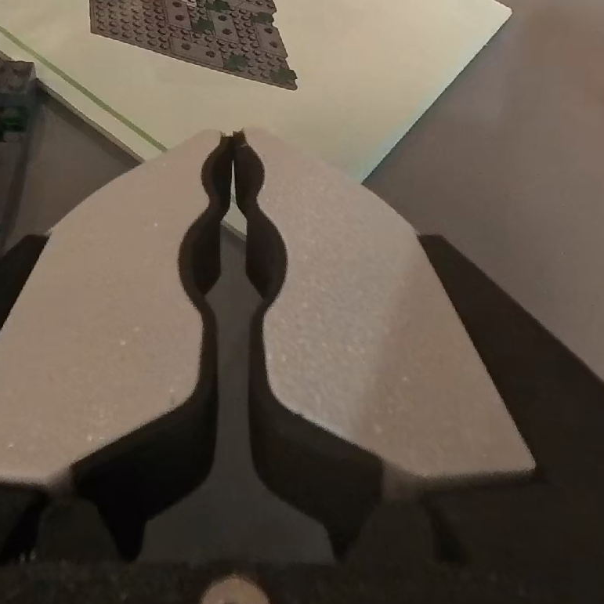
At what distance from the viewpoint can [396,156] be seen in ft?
0.74

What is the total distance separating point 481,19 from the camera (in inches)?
10.57

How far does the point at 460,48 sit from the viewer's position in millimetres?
258

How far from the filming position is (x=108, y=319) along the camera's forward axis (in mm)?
81

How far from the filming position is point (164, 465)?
0.07 metres
